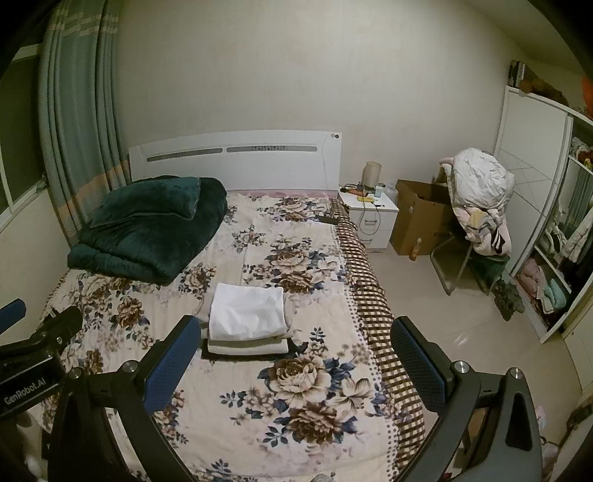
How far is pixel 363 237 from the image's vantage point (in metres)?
2.020

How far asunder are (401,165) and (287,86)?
1277 millimetres

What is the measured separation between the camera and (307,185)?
6.332ft

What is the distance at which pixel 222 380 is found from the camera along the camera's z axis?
26.79 inches

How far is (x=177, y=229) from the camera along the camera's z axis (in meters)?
1.116

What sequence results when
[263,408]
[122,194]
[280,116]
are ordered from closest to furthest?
[263,408] → [122,194] → [280,116]

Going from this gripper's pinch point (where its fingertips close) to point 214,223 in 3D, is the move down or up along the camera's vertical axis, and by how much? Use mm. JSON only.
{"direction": "up", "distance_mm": 245}

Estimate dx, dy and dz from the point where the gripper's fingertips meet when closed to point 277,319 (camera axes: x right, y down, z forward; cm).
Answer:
(-7.2, 16.5, 58.4)

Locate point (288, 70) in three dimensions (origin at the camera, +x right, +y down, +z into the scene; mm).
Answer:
(-83, -1441, 1340)

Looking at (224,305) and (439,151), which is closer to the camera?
(224,305)

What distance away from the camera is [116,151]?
1401 mm

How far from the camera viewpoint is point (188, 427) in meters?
0.519

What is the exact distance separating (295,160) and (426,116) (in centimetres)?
132.0

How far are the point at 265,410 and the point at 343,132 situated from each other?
1.955m

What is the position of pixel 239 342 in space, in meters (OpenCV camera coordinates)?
(-0.201, 0.288, 0.710)

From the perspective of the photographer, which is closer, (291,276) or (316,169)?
(291,276)

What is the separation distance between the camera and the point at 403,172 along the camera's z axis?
6.510 feet

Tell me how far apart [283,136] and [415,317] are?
1798mm

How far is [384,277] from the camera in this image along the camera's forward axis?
6.357 feet

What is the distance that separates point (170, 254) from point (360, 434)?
3.623 ft

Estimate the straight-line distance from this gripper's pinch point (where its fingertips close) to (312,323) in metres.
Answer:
0.812

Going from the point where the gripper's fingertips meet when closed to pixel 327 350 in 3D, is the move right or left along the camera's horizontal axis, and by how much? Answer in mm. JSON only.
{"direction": "right", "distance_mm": 105}

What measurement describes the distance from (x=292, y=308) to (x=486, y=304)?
2094mm

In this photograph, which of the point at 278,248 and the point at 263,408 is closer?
the point at 263,408

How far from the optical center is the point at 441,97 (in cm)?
143.0

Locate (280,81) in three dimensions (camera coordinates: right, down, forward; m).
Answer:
(-0.144, -1.361, 1.397)

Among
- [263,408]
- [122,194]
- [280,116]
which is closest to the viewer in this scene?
[263,408]
